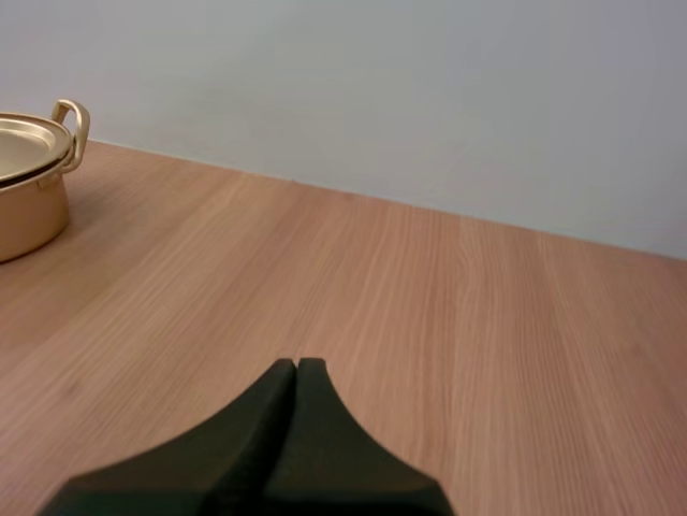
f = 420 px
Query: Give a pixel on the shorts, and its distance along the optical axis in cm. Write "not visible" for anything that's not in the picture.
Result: not visible
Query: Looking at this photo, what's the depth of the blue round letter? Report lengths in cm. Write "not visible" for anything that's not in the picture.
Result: not visible
